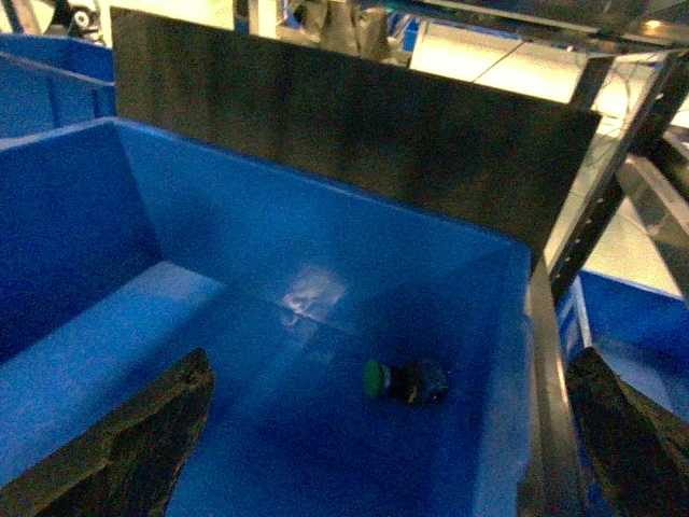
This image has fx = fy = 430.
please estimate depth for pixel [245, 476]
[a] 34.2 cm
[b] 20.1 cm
[a] 34.2 cm
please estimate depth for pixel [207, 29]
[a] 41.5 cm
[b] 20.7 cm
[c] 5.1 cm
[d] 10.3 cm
[a] 41.5 cm
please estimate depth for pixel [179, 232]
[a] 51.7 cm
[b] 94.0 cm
[a] 51.7 cm
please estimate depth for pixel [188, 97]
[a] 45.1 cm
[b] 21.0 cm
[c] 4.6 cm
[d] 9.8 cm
[a] 45.1 cm
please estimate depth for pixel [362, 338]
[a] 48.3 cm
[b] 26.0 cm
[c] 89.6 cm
[a] 48.3 cm
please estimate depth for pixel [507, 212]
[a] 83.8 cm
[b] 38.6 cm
[b] 38.6 cm
